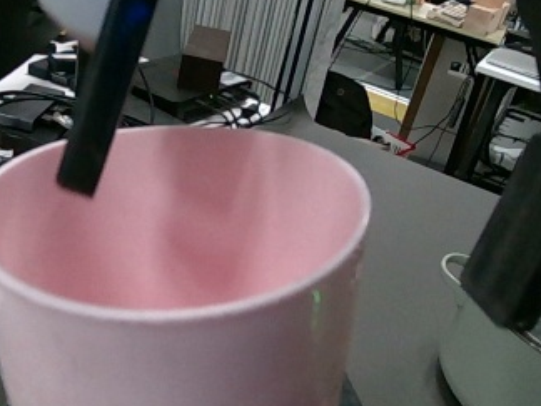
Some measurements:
> The spot at pixel 29,106 or the spot at pixel 5,261, which one's closer?
the spot at pixel 5,261
> What's the distance to the spot at pixel 411,192 from the camera position?
~116.9 cm
> Can you see whether the spot at pixel 30,391 or the spot at pixel 194,286 is farther from the camera?
the spot at pixel 194,286
> How far away does the spot at pixel 50,117 sit from the point where this was shot?
~100.6 cm
